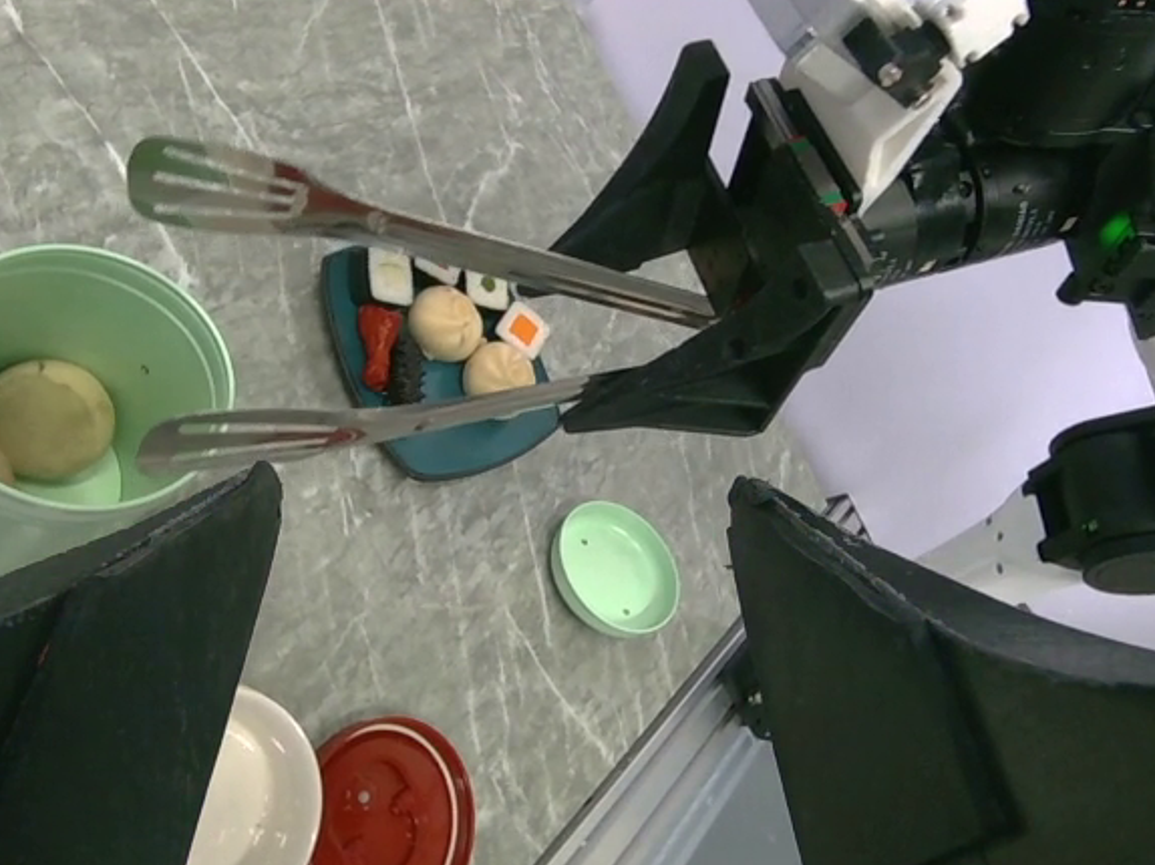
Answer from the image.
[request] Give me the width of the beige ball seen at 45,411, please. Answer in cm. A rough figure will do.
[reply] 5 centimetres
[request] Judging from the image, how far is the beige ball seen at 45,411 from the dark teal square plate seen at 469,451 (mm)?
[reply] 282 millimetres
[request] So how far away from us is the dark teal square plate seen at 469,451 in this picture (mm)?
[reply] 575 millimetres
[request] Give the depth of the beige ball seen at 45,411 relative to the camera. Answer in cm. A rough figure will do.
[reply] 36 centimetres
